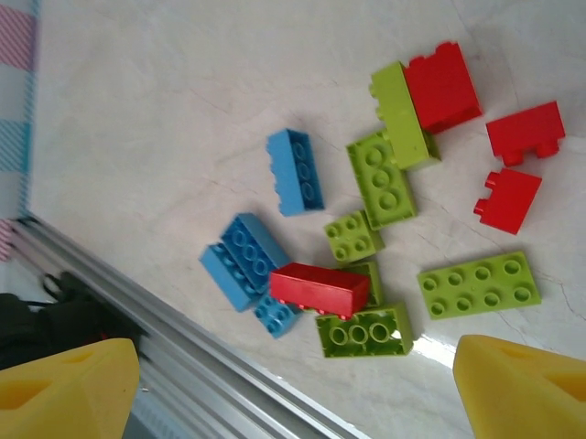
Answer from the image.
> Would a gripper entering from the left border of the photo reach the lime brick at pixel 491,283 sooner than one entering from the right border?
no
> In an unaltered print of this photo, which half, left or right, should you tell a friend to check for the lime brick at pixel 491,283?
right
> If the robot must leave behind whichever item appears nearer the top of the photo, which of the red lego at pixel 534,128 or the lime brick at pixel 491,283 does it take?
the lime brick
